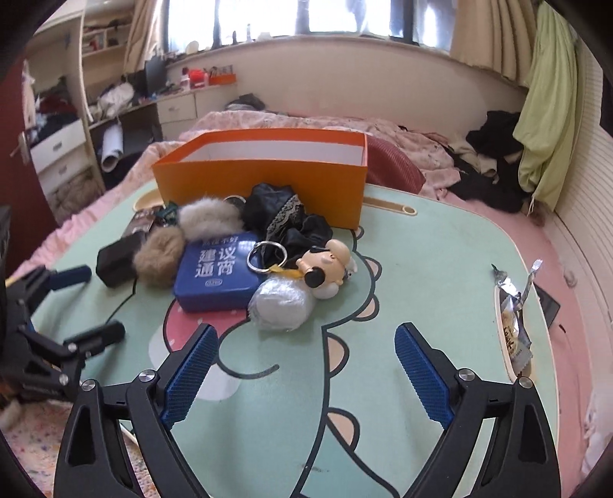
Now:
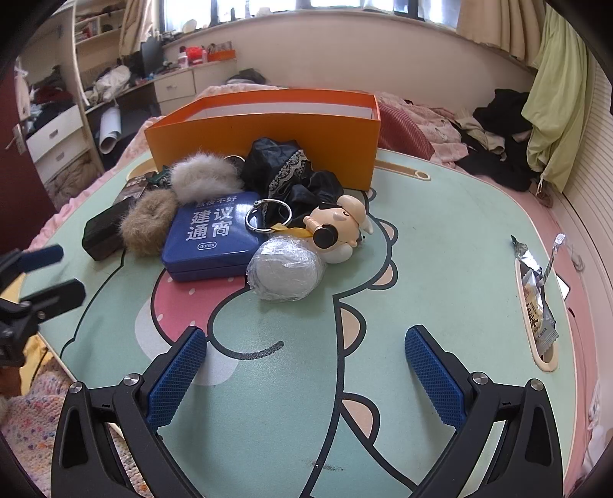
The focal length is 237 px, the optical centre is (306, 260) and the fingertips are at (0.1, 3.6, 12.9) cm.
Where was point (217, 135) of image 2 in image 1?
[219, 174]
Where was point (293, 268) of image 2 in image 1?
[287, 305]
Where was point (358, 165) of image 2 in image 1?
[347, 206]
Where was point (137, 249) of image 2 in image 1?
[149, 280]
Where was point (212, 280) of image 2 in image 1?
[217, 312]
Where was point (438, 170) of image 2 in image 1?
[425, 204]
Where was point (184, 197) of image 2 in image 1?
[192, 236]
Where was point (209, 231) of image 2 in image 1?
[215, 269]
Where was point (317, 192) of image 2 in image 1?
[309, 235]
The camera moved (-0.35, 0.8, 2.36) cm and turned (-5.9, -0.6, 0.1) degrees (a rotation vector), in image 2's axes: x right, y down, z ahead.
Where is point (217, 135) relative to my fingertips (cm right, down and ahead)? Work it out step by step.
Same point in image 1: (219, 174)
Lens distortion: too large to triangulate
Depth by eye: about 17.8 cm
Right of the camera: about -8.0 cm
Down from the camera: about -11.1 cm
From the fingertips = (right, down, depth) - fingertips = (-8.0, -11.1, 17.8) - (0.1, 3.6, 12.9) = (-8.1, -14.7, 4.9) cm
Between the fingers? no
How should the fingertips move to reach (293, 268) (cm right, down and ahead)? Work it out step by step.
Same point in image 1: (287, 305)
Lens distortion: small
Without the rotation = (287, 305) rotated by (5.9, 0.6, -0.1) degrees = (290, 280)
Disparity in y = 280 - 268 = 12 px
Pixels from centre = 280 - 260 = 20 px
Depth = (focal length * move down - pixels from centre * move ahead) / disparity = (237 * 0.8 - 20 * 2.36) / 12 = (189.6 - 47.2) / 12 = 142.4 / 12 = 11.9 cm
Right of the camera = (x - centre x) * depth / focal length = (293 - 306) * 11.9 / 237 = -0.7 cm
Down from the camera = (y - centre y) * depth / focal length = (268 - 260) * 11.9 / 237 = 0.4 cm
From the fingertips = (right, down, depth) - fingertips = (-0.7, 0.4, 11.9) - (0.1, 3.6, 12.9) = (-0.8, -3.2, -1.0) cm
Between the fingers? no
